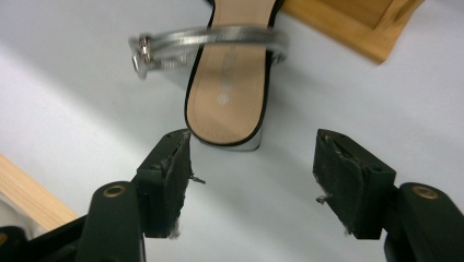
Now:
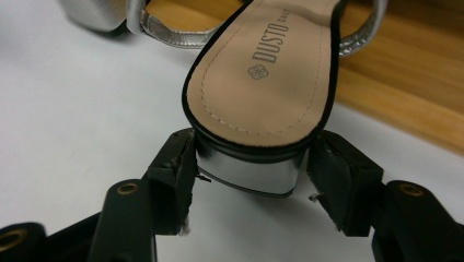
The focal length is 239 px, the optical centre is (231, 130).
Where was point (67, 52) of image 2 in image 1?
out of view
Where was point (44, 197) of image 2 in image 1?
[83, 52]
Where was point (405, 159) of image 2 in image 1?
[318, 45]
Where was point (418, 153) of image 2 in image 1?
[328, 42]
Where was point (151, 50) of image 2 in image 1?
out of view
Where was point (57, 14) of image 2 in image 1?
out of view
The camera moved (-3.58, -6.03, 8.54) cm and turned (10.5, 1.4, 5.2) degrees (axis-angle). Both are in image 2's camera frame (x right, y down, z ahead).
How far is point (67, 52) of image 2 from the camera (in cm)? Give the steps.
In image 1: out of view, so can't triangulate
Depth ≈ 18.5 cm
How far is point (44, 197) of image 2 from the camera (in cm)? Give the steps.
In image 1: (83, 52)
Lens distortion: small
With the camera's turn undone = (83, 52) rotated by (-10.5, -1.4, -5.2) degrees = (76, 111)
Parallax in y = 111 - 197 = -86 px
Pixels from centre = 111 - 130 = -19 px
Depth = (focal length * move down - pixels from centre * move ahead) / parallax = (239 * (-6.03) - (-19) * 8.54) / (-86) = (-1441.17 - (-162.26)) / (-86) = -1278.91 / (-86) = 14.9 cm
